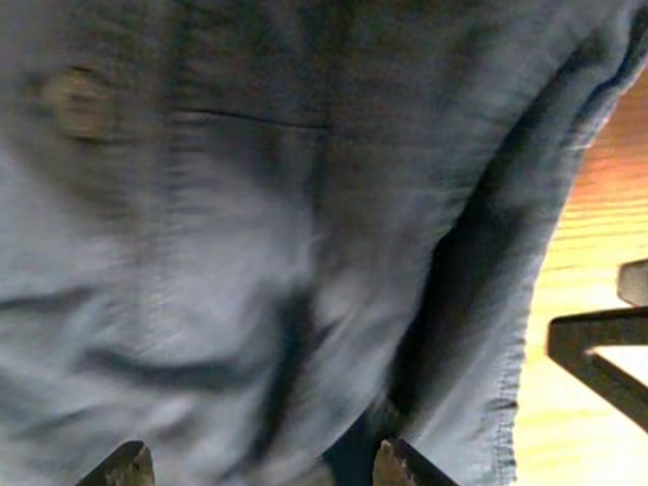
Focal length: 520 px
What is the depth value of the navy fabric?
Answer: Its depth is about 21.3 cm.
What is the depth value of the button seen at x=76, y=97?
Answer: Its depth is about 19.1 cm.
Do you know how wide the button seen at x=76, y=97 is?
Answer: 2.2 cm, roughly.
